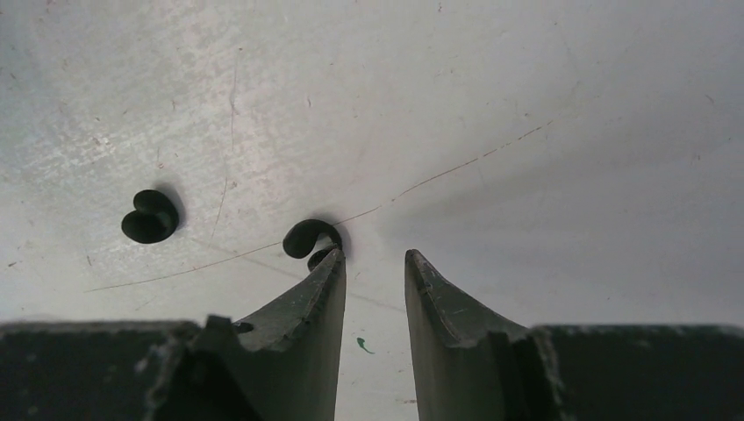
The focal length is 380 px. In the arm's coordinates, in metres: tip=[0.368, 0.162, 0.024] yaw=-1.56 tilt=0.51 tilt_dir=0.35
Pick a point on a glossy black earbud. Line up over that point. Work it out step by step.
Glossy black earbud: at (151, 223)
Spot straight below the gripper: (381, 234)
Error right in the picture ≈ -0.110 m
Error up in the picture ≈ 0.001 m
Picture right, in the arm's axes = (cos(yaw), sin(yaw)) = (cos(-1.56), sin(-1.56)) = (0.011, -1.000)
Picture up, in the arm's axes = (-sin(yaw), cos(yaw)) = (1.000, 0.011)
Move = error right · picture right + error up · picture up = -0.110 · (0.011, -1.000) + 0.001 · (1.000, 0.011) = (0.000, 0.110) m
Goal = tip + move = (0.368, 0.162) + (0.000, 0.110) = (0.368, 0.272) m
Distance to move = √(0.000² + 0.110²) = 0.110 m
Lined up before the move (within 0.02 m)? 0.110 ≥ 0.02, so no
